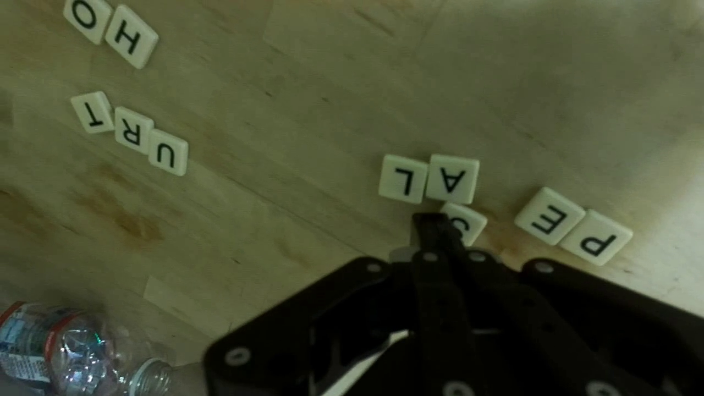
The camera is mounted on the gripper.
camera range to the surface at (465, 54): 14 cm
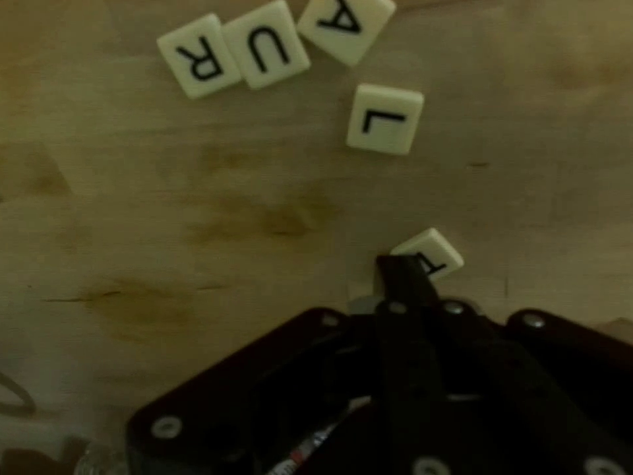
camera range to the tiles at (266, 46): 13 cm
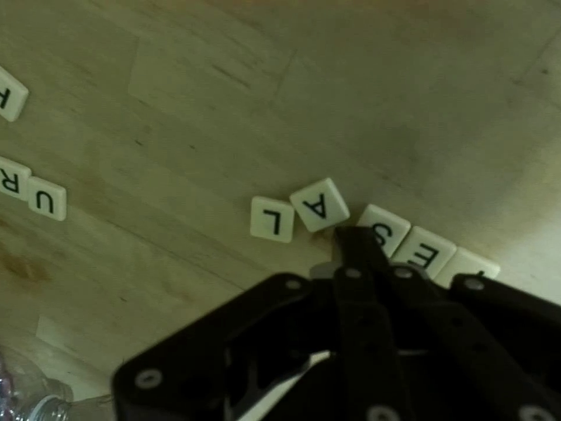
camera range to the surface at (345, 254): 14 cm
